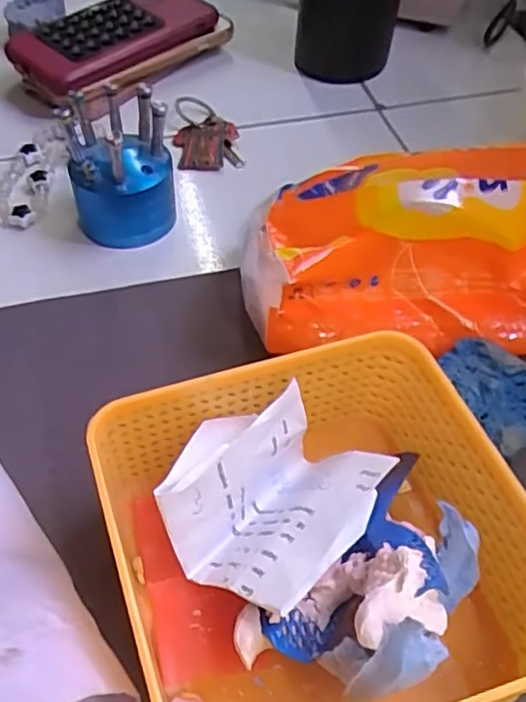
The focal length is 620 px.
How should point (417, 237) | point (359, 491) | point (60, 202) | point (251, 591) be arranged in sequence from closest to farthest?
point (251, 591) < point (359, 491) < point (417, 237) < point (60, 202)

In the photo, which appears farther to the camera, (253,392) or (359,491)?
(253,392)

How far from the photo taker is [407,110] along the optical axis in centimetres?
49.3

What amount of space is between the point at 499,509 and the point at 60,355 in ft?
0.884

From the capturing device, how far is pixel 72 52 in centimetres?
46.6

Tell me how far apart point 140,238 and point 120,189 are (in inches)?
1.26

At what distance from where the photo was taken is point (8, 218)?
0.379 metres

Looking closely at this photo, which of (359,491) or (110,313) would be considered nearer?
(359,491)

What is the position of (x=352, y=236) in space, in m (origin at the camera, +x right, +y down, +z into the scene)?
(0.040, -0.050, 0.294)

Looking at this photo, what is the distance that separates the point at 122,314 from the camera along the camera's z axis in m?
0.360

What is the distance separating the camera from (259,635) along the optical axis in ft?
0.622

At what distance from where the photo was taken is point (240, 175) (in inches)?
17.26

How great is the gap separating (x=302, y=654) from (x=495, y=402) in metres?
0.150

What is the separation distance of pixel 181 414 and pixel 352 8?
14.99 inches

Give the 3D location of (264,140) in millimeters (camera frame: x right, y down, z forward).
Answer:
(-1, -148, 474)

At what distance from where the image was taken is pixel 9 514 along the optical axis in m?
0.230

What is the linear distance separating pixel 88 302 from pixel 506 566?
0.250m

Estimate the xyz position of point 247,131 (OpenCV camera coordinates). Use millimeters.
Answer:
(-13, -152, 466)

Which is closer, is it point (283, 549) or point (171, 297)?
point (283, 549)

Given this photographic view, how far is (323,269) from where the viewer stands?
0.958 ft

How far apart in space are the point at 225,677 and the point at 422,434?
0.121m

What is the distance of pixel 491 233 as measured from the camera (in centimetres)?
29.9

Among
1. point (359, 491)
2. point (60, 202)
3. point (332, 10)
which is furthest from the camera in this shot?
point (332, 10)
